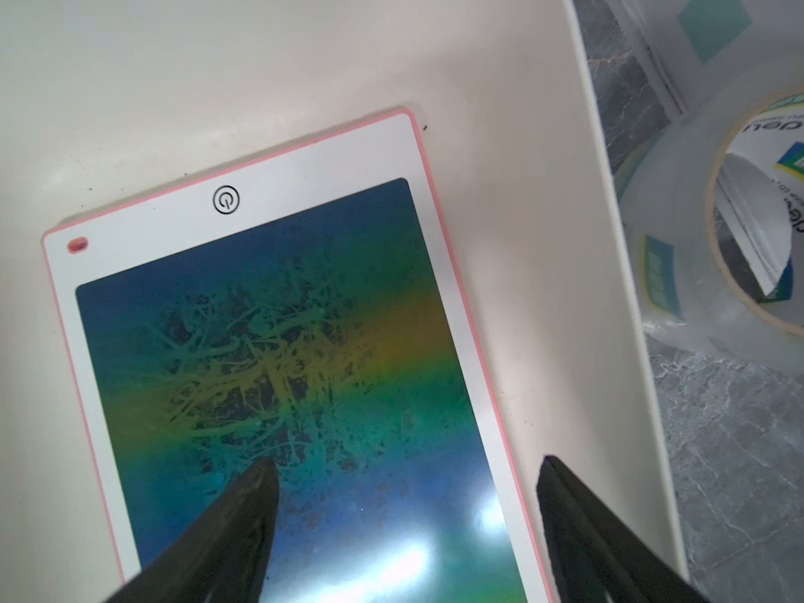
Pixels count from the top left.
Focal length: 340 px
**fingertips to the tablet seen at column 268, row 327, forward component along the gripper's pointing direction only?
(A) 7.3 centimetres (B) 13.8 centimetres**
A

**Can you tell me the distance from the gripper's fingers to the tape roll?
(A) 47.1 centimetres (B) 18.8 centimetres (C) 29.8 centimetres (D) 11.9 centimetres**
D

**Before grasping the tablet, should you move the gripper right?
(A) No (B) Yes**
A

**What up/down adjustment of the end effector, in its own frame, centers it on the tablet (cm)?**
Up: 0.2 centimetres.

